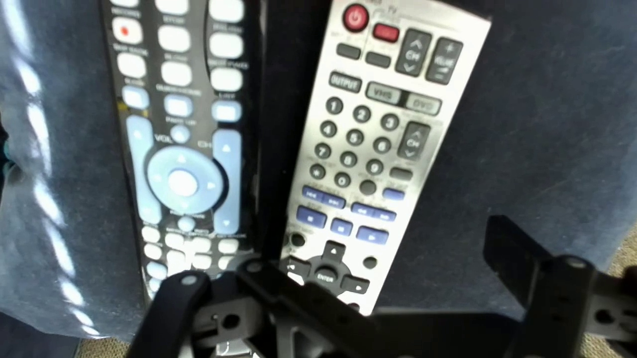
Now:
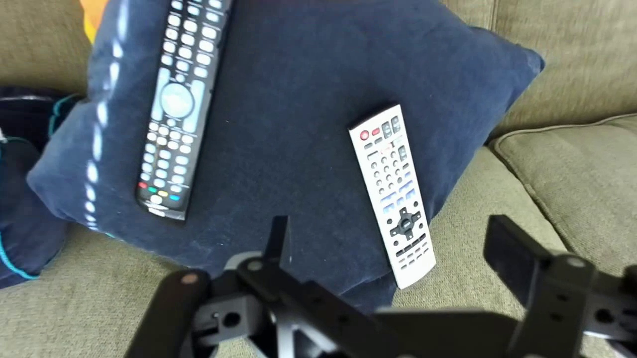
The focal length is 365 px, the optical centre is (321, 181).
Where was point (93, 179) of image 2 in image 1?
[77, 302]
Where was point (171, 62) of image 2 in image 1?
[145, 97]
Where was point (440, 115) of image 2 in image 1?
out of view
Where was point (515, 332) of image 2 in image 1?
on the gripper
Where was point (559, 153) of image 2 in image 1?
out of view
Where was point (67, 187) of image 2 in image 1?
[42, 312]
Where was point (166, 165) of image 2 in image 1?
hidden
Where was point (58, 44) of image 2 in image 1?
out of view
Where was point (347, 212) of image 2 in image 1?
hidden
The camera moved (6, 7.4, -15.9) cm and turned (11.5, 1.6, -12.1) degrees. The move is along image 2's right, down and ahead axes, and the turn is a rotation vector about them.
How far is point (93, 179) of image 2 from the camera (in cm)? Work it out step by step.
Same point in image 1: (77, 302)
Lens distortion: small
Corrected for the turn = (77, 302) rotated by (-11.5, -1.6, 12.1) degrees = (12, 330)
Parallax in y = 330 - 179 = 151 px
Pixels from centre = 330 - 181 = 149 px
Depth = (focal length · move down - pixels from centre · move ahead) / parallax = (365 · 7.4 - 149 · (-15.9)) / 151 = (2701 - (-2369.1)) / 151 = 5070.1 / 151 = 33.6 cm
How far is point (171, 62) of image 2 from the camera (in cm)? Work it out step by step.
Same point in image 1: (145, 97)
Lens distortion: small
Corrected for the turn = (145, 97) rotated by (-11.5, -1.6, 12.1) degrees = (152, 136)
Parallax in y = 136 - 62 = 74 px
Pixels from centre = 136 - 181 = -45 px
Depth = (focal length · move down - pixels from centre · move ahead) / parallax = (365 · 7.4 - (-45) · (-15.9)) / 74 = (2701 - 715.5) / 74 = 1985.5 / 74 = 26.8 cm
